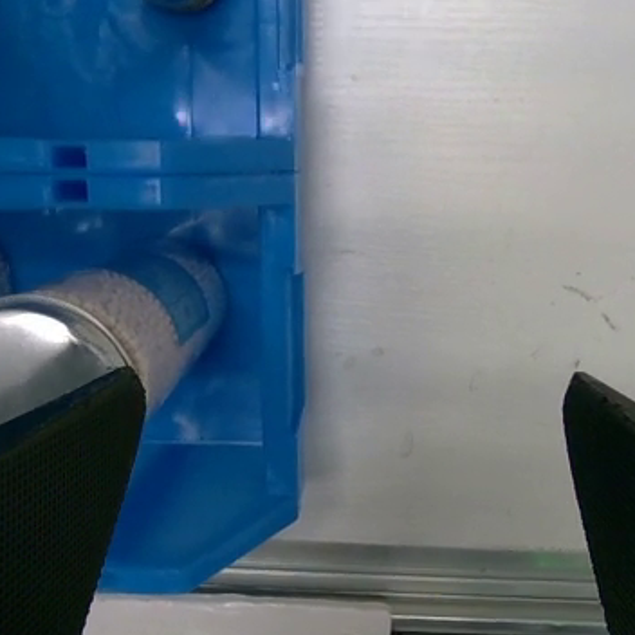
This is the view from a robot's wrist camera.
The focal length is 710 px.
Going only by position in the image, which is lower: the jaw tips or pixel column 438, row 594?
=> pixel column 438, row 594
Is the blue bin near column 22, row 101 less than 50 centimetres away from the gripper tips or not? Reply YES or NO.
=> YES
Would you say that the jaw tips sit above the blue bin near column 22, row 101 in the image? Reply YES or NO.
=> NO
